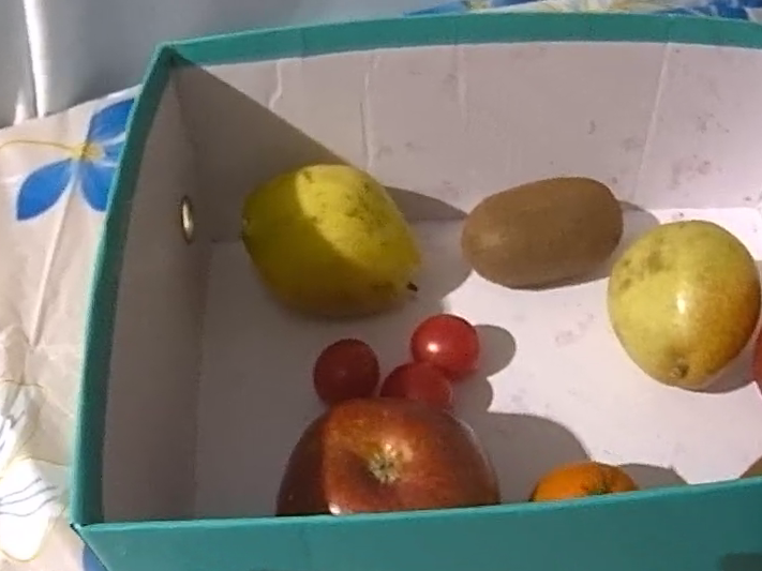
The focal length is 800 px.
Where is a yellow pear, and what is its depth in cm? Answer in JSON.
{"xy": [327, 241], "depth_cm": 30.0}
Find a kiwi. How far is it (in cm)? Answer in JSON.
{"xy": [541, 233], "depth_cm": 31.4}
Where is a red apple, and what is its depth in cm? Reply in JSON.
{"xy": [386, 461], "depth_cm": 23.2}
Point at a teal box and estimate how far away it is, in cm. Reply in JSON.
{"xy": [547, 562], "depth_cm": 18.5}
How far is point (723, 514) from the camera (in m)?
0.172
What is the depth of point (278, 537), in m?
0.168
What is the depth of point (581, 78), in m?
0.307
